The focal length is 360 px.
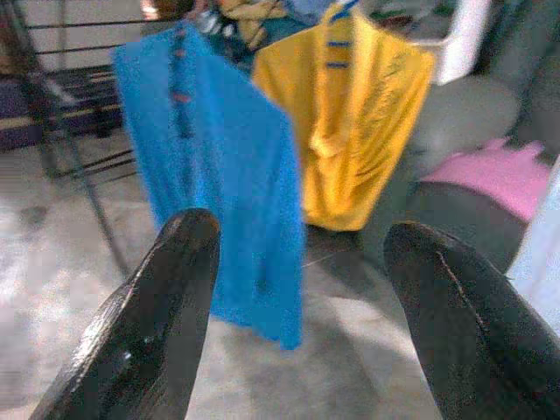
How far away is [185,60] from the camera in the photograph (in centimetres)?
58.2

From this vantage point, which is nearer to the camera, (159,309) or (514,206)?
(159,309)

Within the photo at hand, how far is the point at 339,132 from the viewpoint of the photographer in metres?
0.851

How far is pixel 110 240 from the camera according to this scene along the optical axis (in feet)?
3.325

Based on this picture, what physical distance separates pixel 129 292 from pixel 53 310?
1168 mm

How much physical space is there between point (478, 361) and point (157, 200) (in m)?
0.729

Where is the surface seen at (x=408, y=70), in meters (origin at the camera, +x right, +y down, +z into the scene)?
(0.282, -0.310, 0.782)

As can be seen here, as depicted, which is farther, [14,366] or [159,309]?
[14,366]

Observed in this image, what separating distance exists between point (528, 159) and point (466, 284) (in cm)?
108.2

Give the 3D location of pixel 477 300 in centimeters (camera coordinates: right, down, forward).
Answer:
(3.5, 1.7, 6.3)

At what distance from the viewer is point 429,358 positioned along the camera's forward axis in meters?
0.077

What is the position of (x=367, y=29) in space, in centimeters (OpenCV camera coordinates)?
(18.5, -38.9, 75.7)

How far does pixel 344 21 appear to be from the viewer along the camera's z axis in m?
0.761

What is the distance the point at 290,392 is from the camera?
2.796 feet

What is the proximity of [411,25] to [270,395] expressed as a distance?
3.586 feet

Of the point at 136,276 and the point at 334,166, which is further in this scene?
the point at 334,166

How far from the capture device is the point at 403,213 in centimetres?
93.5

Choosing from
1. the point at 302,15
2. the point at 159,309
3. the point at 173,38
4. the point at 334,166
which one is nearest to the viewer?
the point at 159,309

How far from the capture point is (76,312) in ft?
3.290

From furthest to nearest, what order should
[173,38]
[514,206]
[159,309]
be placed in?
[514,206]
[173,38]
[159,309]

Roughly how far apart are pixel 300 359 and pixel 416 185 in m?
0.538

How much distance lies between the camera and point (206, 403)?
0.818m

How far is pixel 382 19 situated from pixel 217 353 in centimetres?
110.0
